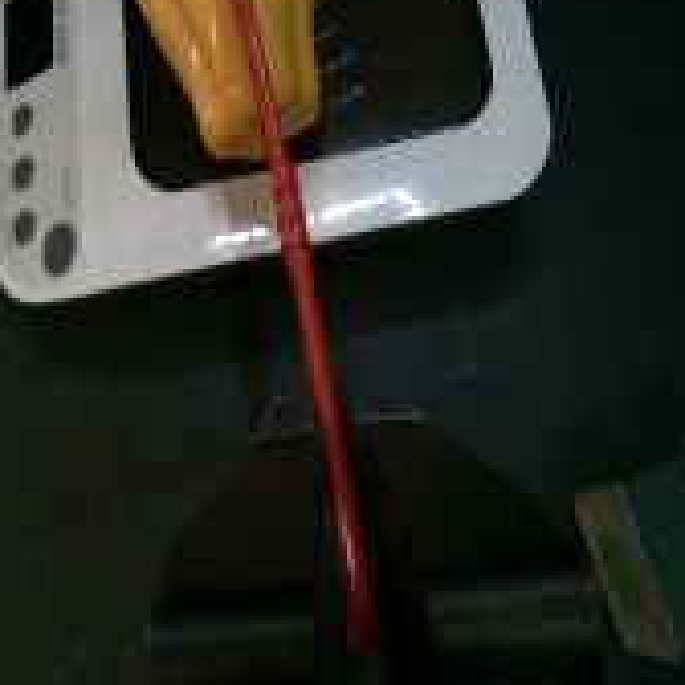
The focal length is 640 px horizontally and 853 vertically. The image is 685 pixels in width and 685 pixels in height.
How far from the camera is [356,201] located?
0.622ft

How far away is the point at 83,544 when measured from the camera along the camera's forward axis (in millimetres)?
202

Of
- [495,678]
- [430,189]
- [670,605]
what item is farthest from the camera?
[430,189]

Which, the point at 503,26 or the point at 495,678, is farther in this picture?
the point at 503,26

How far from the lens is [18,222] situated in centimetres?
20.0

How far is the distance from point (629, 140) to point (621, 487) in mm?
102

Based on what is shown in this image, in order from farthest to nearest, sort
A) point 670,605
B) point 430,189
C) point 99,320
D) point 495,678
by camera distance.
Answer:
point 99,320 → point 430,189 → point 670,605 → point 495,678

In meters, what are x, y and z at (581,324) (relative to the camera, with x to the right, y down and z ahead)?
(0.078, -0.005, 0.213)

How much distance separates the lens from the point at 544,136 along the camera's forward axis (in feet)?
0.622

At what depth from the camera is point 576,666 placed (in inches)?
2.86

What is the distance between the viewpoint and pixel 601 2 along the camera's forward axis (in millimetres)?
236

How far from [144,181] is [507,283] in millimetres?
120

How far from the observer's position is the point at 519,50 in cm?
19.5

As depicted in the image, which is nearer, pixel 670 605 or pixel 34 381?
pixel 670 605

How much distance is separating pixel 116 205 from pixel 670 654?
0.587ft

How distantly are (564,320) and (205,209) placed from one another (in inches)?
4.67

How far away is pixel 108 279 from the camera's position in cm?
19.0

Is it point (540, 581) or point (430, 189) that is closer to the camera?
point (540, 581)

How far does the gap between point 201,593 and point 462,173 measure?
0.461 feet

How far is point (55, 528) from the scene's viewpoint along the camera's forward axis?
0.203 meters

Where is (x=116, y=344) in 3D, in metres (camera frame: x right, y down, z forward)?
(-0.078, 0.000, 0.217)

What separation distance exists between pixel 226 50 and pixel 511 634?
0.123 m

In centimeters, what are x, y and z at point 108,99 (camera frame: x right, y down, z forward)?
(-7.5, -5.8, 20.0)
